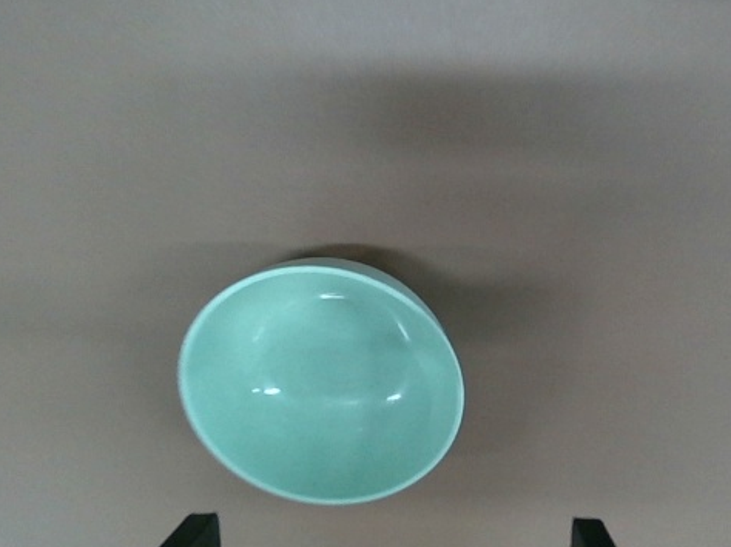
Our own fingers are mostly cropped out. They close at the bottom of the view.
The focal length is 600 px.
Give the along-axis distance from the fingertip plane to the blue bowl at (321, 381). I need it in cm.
17.5 cm.

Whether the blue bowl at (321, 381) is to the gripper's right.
No.

